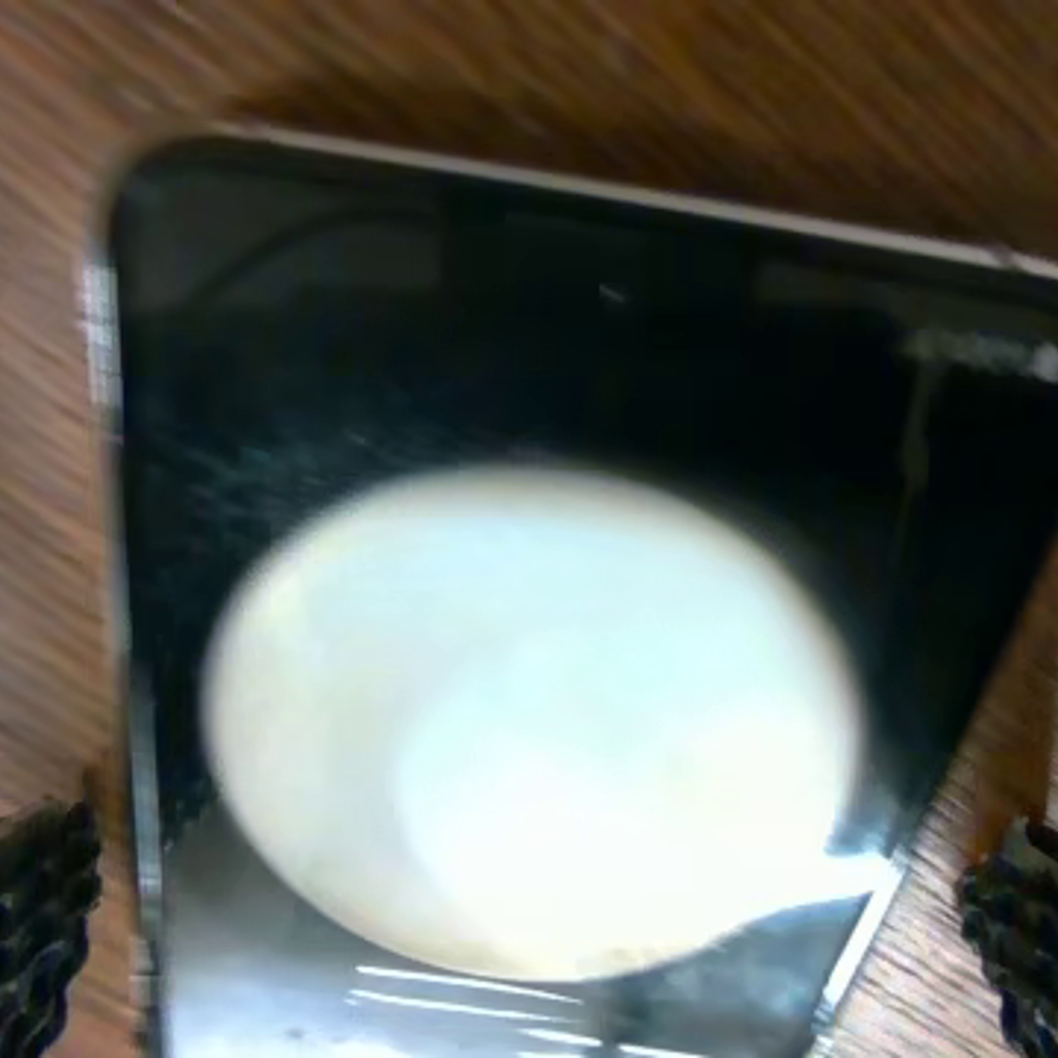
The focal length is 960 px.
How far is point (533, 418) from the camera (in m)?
0.076
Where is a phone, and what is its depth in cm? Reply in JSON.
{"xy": [386, 310], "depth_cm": 7.3}
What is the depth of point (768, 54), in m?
0.068
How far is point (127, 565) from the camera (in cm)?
8.6
